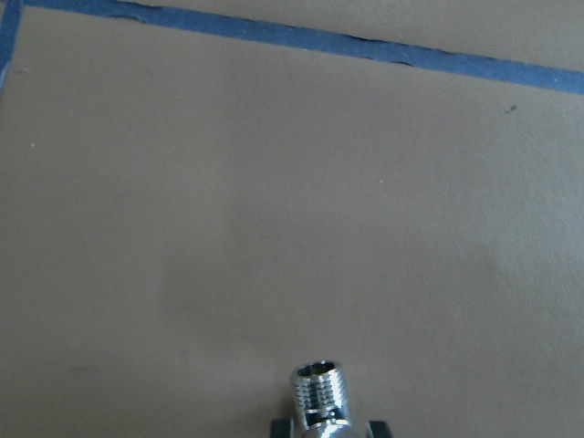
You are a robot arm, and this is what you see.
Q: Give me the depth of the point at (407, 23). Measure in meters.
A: 0.199 meters
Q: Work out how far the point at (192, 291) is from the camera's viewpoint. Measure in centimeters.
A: 19.7 centimeters
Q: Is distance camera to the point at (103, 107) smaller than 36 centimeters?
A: Yep
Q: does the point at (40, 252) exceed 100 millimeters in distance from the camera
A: Yep
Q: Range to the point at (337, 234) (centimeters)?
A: 19.6 centimeters
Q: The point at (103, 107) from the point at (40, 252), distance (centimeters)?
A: 7.5 centimeters
